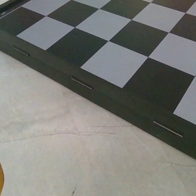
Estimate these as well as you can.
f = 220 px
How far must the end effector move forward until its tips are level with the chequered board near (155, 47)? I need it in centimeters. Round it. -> 12 cm
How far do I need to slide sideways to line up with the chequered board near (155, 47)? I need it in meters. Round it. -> 0.04 m to the right
